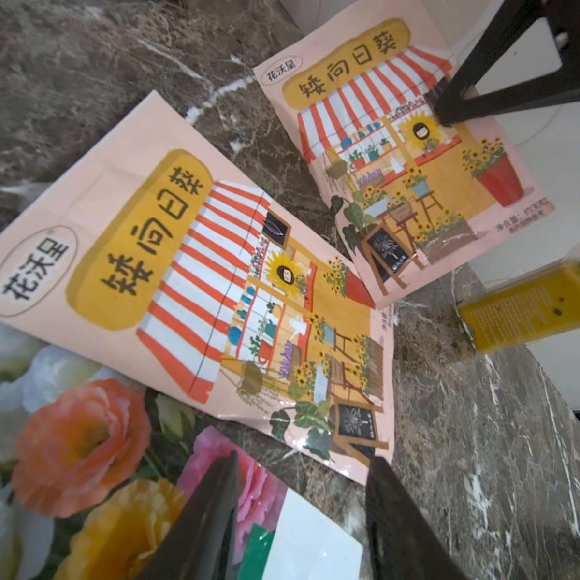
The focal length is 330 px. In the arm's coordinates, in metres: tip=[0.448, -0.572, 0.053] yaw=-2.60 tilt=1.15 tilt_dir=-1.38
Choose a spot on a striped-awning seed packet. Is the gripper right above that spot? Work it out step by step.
Striped-awning seed packet: at (156, 267)
Where the gripper would land: (247, 479)
Error right in the picture ≈ -0.048 m
Error up in the picture ≈ 0.064 m
Picture right, in the arm's axes = (cos(yaw), sin(yaw)) = (cos(-2.60), sin(-2.60)) = (-0.857, -0.516)
Picture up, in the arm's axes = (-sin(yaw), cos(yaw)) = (0.516, -0.857)
Move = error right × picture right + error up × picture up = -0.048 × (-0.857, -0.516) + 0.064 × (0.516, -0.857) = (0.074, -0.030) m
Goal = tip + move = (0.448, -0.572) + (0.074, -0.030) = (0.522, -0.602) m
Length of the move = √(0.074² + (-0.030)²) = 0.080 m
Lined up (within 0.02 m)? 0.080 ≥ 0.02, so no
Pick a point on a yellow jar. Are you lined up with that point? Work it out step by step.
Yellow jar: at (562, 297)
Where the gripper would land: (247, 479)
Error right in the picture ≈ 0.194 m
Error up in the picture ≈ 0.105 m
Picture right, in the arm's axes = (cos(yaw), sin(yaw)) = (cos(-2.60), sin(-2.60)) = (-0.857, -0.516)
Picture up, in the arm's axes = (-sin(yaw), cos(yaw)) = (0.516, -0.857)
Move = error right × picture right + error up × picture up = 0.194 × (-0.857, -0.516) + 0.105 × (0.516, -0.857) = (-0.112, -0.190) m
Goal = tip + move = (0.448, -0.572) + (-0.112, -0.190) = (0.336, -0.762) m
Length of the move = √((-0.112)² + (-0.190)²) = 0.221 m
Lined up (within 0.02 m)? 0.221 ≥ 0.02, so no
